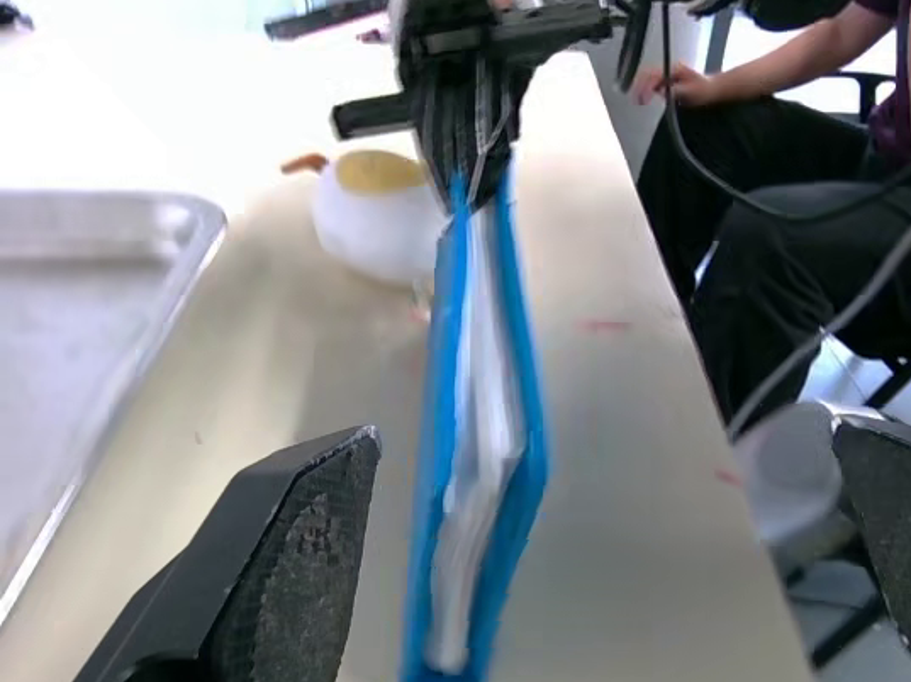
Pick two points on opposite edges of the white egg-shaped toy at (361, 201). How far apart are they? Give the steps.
True size ≈ 5.7 cm
Edges: (349, 265), (371, 150)
Size in pixels = sqrt((371 - 349)^2 + (265 - 150)^2) = 117 px
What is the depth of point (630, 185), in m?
0.42
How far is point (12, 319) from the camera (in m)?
0.29
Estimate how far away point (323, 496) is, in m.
0.08
